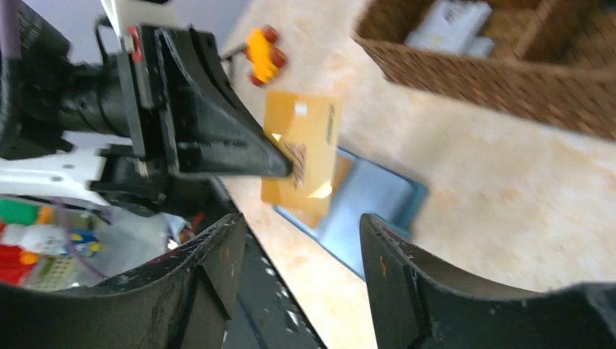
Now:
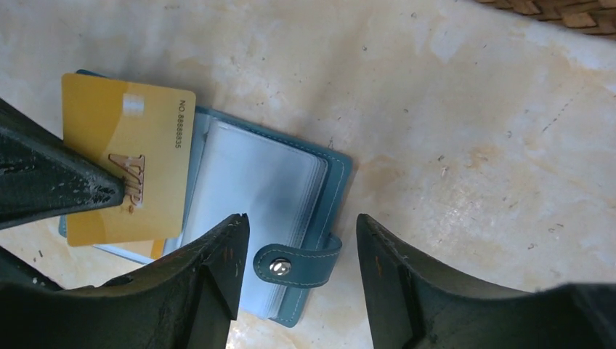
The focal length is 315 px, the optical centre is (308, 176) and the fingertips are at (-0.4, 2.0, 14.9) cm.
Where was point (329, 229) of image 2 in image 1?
[407, 226]
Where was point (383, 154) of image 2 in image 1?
[447, 188]
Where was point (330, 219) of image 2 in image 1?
[409, 221]
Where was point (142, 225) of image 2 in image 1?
[302, 199]
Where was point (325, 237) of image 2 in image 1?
[404, 230]
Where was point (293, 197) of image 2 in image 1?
[390, 202]
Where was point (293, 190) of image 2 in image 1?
[391, 199]
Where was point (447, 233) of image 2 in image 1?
[481, 242]
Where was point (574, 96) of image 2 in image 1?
[570, 166]
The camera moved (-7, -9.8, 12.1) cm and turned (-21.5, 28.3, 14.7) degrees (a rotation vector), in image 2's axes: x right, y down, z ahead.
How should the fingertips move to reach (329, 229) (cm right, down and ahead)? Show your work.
In image 1: (407, 226)
Lens distortion: small
Without the rotation = (407, 226) rotated by (21.5, -28.3, -14.7) degrees = (241, 99)
Shift in y = 99 - 229 = -130 px
Pixels from centre = 99 - 176 = -77 px
Depth = (focal length * move down - pixels from centre * move ahead) / shift = (315 * (-9.8) - (-77) * 12.1) / (-130) = (-3087 - (-931.7)) / (-130) = -2155.3 / (-130) = 16.6 cm
Right of the camera = (x - centre x) * depth / focal length = (329 - 308) * 16.6 / 315 = 1.1 cm
Down from the camera = (y - centre y) * depth / focal length = (229 - 176) * 16.6 / 315 = 2.8 cm
Offset = (right, down, depth) - fingertips = (1.1, 2.8, 16.6) - (-0.4, 2.0, 14.9) = (1.5, 0.8, 1.7) cm
Would the fingertips close on that exact spot? maybe
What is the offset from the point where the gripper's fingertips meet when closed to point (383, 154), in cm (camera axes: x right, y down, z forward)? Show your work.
In image 1: (447, 188)
Lens distortion: small
Without the rotation = (447, 188) rotated by (21.5, -28.3, -14.7) degrees = (270, 53)
Shift in x = 270 - 383 = -113 px
Pixels from centre = 270 - 308 = -38 px
Depth = (focal length * move right - pixels from centre * move ahead) / shift = (315 * (-7) - (-38) * 12.1) / (-113) = (-2205 - (-459.8)) / (-113) = -1745.2 / (-113) = 15.4 cm
Right of the camera = (x - centre x) * depth / focal length = (383 - 308) * 15.4 / 315 = 3.7 cm
Down from the camera = (y - centre y) * depth / focal length = (154 - 176) * 15.4 / 315 = -1.1 cm
Offset = (right, down, depth) - fingertips = (3.7, -1.1, 15.4) - (-0.4, 2.0, 14.9) = (4.1, -3.1, 0.5) cm
Would the fingertips close on that exact spot? no
